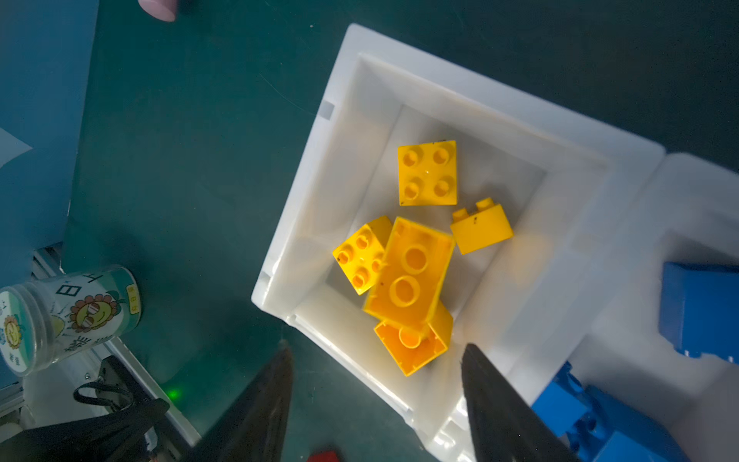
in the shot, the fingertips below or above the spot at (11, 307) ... below
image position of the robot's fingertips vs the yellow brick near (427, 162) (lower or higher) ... lower
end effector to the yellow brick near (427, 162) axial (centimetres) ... 7.4
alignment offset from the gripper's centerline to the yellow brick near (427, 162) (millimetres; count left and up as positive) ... [-32, 48]
